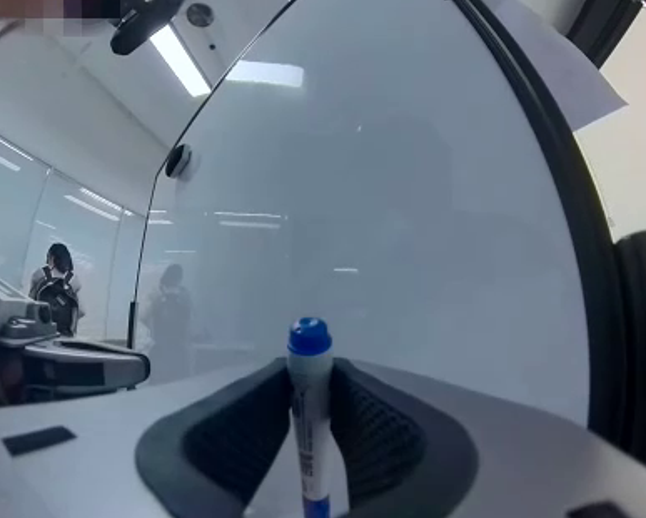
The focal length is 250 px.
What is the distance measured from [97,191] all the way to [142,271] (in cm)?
236.7

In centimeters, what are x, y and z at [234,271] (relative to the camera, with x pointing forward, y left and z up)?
(33.2, 12.1, -1.8)

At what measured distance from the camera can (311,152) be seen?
0.829 ft

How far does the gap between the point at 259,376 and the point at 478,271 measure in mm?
128

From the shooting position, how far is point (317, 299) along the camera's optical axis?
22.1cm

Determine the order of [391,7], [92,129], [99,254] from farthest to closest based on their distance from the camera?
[99,254] > [92,129] > [391,7]

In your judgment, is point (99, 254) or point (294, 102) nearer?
point (294, 102)

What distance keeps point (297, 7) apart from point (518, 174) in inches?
19.74

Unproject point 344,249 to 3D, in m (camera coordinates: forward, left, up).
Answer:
(0.207, -0.018, 0.007)

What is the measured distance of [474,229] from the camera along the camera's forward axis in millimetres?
139

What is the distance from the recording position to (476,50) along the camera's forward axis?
13.7cm

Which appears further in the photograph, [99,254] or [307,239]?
[99,254]

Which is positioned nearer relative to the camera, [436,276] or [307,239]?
[436,276]

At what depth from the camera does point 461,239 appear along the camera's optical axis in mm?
144

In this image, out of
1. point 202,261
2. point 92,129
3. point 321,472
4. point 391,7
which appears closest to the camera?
point 321,472

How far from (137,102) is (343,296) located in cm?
345.8

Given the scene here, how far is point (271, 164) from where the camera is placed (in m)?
0.306

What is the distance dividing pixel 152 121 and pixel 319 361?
145.10 inches

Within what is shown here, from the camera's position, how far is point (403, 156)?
177 mm

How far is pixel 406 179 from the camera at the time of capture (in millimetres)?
174

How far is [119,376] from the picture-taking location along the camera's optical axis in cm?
15.6

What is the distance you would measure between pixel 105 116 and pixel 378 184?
3460mm

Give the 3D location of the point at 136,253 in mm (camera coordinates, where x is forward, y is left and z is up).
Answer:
(2788, 2415, 39)
